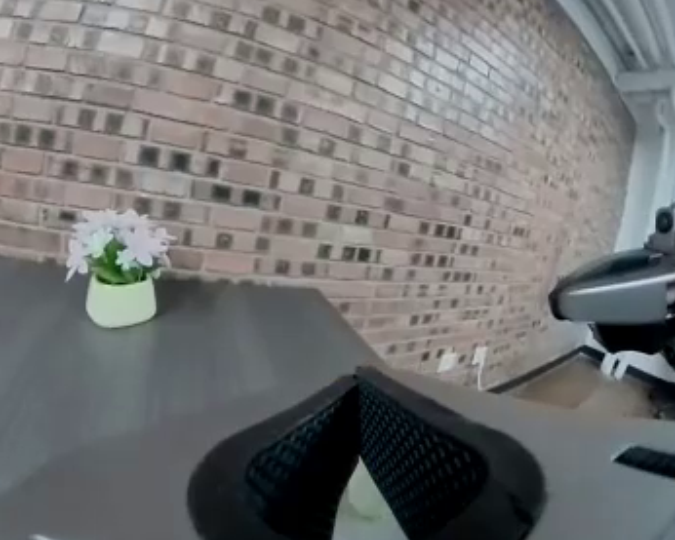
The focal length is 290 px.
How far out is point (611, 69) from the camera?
132.2cm

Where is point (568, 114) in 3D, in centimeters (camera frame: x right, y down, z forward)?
(129.1, -82.9, 120.3)

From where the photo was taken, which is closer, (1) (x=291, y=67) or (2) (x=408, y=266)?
(1) (x=291, y=67)

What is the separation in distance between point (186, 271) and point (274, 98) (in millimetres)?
497

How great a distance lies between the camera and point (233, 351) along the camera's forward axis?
0.507m

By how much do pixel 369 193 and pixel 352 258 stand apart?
0.207 meters

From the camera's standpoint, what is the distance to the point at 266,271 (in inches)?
32.09

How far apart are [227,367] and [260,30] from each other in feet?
2.470

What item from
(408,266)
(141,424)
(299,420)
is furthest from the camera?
(408,266)

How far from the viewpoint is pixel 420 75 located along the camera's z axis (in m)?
0.787

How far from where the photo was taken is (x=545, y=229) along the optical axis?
4.534ft

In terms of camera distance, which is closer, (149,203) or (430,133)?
(149,203)

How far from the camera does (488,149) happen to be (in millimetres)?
1011

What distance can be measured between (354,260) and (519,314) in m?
1.196

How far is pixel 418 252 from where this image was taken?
1.023 m

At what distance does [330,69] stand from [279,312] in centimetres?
65.0

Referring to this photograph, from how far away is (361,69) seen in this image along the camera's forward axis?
710 mm

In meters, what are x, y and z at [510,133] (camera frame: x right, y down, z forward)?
(0.739, -0.566, 1.040)

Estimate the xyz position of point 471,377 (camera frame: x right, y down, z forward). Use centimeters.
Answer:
(70.6, 59.9, 148.8)

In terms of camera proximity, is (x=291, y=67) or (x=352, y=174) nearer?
(x=291, y=67)

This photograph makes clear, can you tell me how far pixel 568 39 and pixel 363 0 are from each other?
137.9 cm

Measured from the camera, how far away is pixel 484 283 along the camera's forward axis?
126.4cm

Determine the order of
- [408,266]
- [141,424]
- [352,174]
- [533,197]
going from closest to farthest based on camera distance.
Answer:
[141,424]
[352,174]
[408,266]
[533,197]
